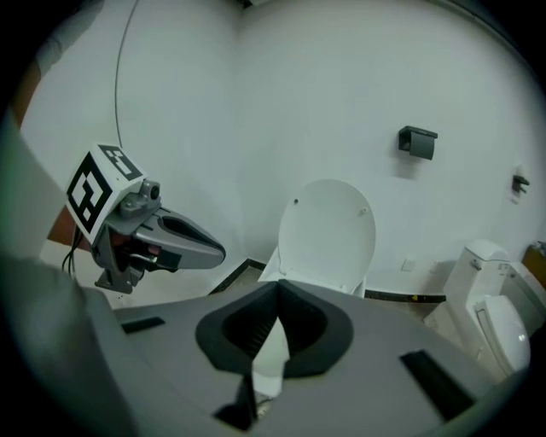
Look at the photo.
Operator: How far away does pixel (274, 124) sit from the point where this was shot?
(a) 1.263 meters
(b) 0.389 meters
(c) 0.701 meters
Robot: (c) 0.701 meters
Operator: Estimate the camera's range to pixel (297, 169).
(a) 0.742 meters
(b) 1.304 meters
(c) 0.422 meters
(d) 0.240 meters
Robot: (a) 0.742 meters
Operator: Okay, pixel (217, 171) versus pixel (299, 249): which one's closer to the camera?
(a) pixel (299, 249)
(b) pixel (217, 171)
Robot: (a) pixel (299, 249)
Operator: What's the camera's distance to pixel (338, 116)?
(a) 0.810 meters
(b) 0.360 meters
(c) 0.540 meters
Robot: (c) 0.540 meters
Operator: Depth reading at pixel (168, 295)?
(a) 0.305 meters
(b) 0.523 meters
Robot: (b) 0.523 meters
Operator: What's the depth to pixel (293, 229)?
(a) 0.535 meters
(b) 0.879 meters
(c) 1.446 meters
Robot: (a) 0.535 meters
